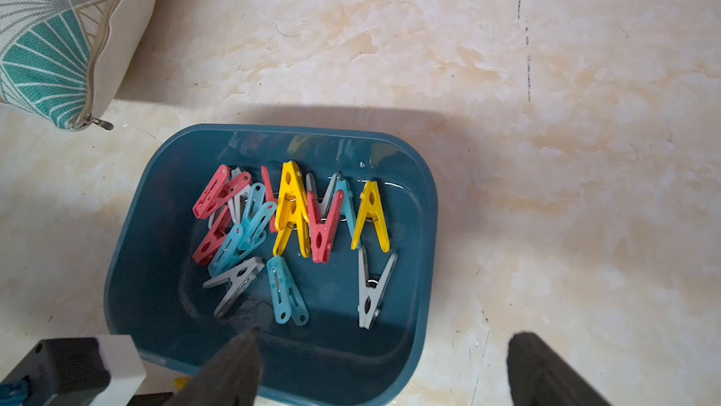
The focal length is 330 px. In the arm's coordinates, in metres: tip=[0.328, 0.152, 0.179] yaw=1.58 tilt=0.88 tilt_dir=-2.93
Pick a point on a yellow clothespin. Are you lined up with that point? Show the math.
Yellow clothespin: at (371, 207)
Going straight down, the gripper lands at: (419, 342)
Offset right in the image ≈ -0.040 m
Offset up in the image ≈ 0.091 m
Image right, in the arm's axes = (cos(yaw), sin(yaw)) = (cos(1.58), sin(1.58)) = (-0.009, 1.000)
Image up, in the arm's axes = (-sin(yaw), cos(yaw)) = (-1.000, -0.009)
Move = offset right × image right + offset up × image up = -0.040 × (-0.009, 1.000) + 0.091 × (-1.000, -0.009) = (-0.091, -0.041) m
Target = tip + move = (0.328, 0.152) + (-0.091, -0.041) = (0.237, 0.111) m
Distance to move = √((-0.091)² + (-0.041)²) = 0.100 m
Lined up (within 0.02 m)? 0.100 ≥ 0.02, so no
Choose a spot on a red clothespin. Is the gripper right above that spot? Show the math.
Red clothespin: at (211, 243)
Going straight down, the gripper lands at: (419, 342)
Offset right in the image ≈ -0.190 m
Offset up in the image ≈ 0.070 m
Image right, in the arm's axes = (cos(yaw), sin(yaw)) = (cos(1.58), sin(1.58)) = (-0.009, 1.000)
Image up, in the arm's axes = (-sin(yaw), cos(yaw)) = (-1.000, -0.009)
Move = offset right × image right + offset up × image up = -0.190 × (-0.009, 1.000) + 0.070 × (-1.000, -0.009) = (-0.068, -0.191) m
Target = tip + move = (0.328, 0.152) + (-0.068, -0.191) = (0.260, -0.039) m
Distance to move = √((-0.068)² + (-0.191)²) = 0.203 m
Lined up (within 0.02 m)? 0.203 ≥ 0.02, so no
